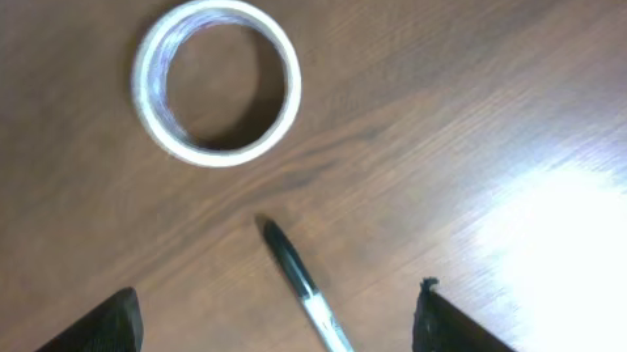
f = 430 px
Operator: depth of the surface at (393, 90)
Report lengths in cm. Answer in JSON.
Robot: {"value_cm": 25.0}
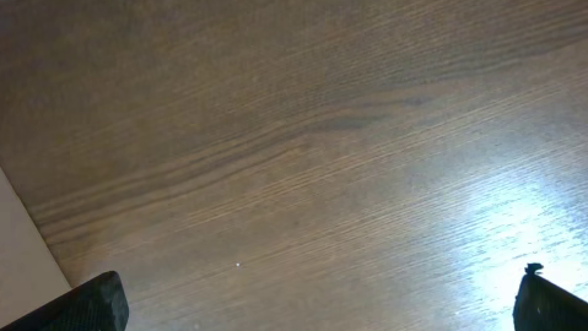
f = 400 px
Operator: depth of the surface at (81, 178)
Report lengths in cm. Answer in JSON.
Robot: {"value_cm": 32.4}
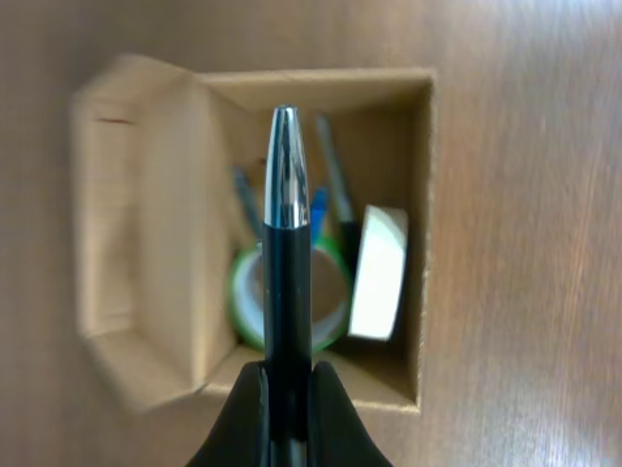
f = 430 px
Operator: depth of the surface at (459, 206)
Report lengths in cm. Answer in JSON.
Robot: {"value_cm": 33.0}
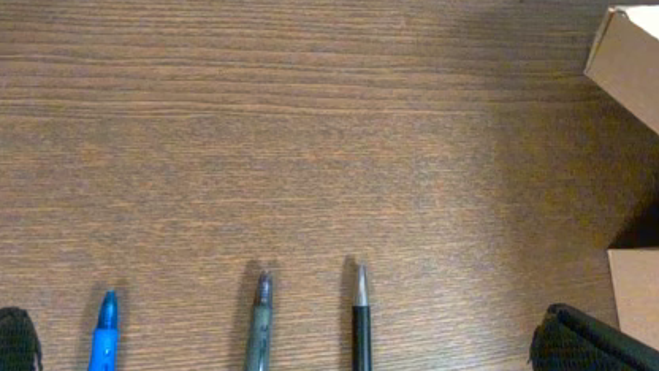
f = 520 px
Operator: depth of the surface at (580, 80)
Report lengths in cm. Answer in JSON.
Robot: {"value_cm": 31.1}
